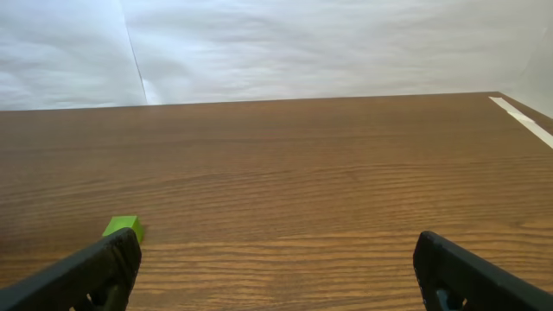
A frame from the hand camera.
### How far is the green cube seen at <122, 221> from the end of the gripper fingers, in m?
~0.266 m

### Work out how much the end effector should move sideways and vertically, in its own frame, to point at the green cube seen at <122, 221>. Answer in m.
0.169 m left and 0.131 m down

